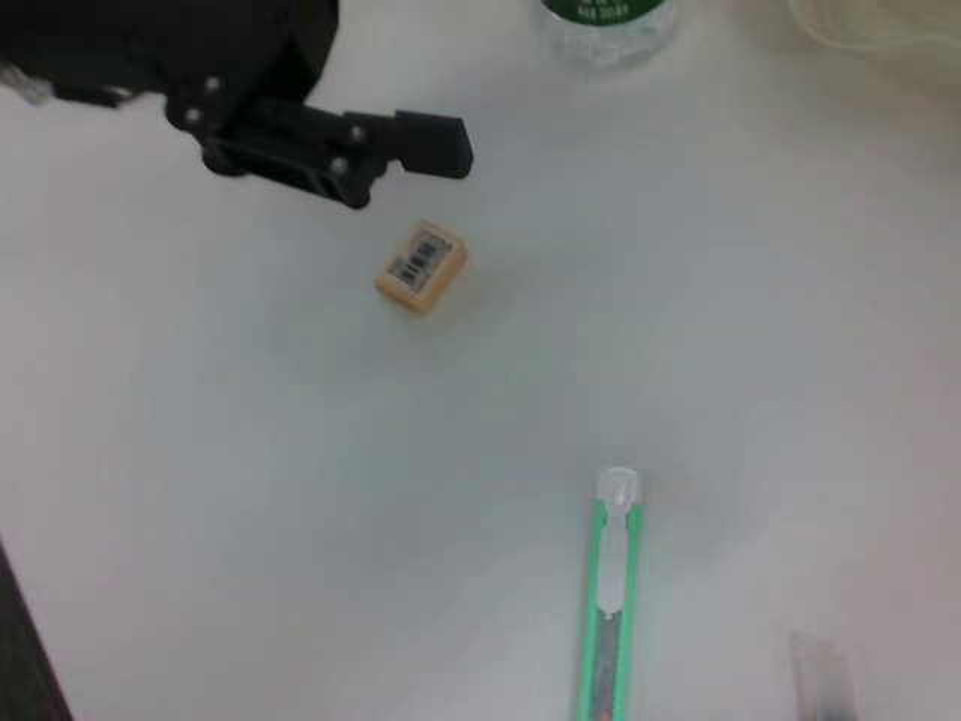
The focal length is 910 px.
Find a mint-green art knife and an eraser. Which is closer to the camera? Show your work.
Mint-green art knife: at (607, 601), depth ≈ 28.8 cm
Eraser: at (418, 269), depth ≈ 34.2 cm
Depths: 28.8 < 34.2
Closer to the camera: mint-green art knife
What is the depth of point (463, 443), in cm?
32.7
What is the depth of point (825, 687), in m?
0.282
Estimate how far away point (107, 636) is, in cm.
32.2
